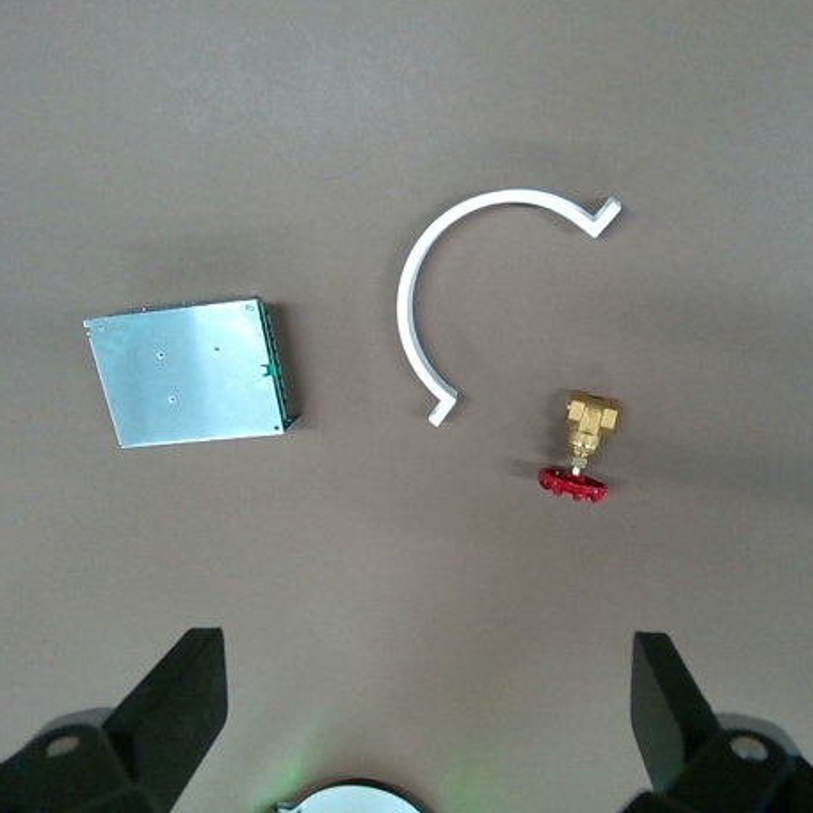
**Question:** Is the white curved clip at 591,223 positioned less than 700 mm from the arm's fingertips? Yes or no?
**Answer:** yes

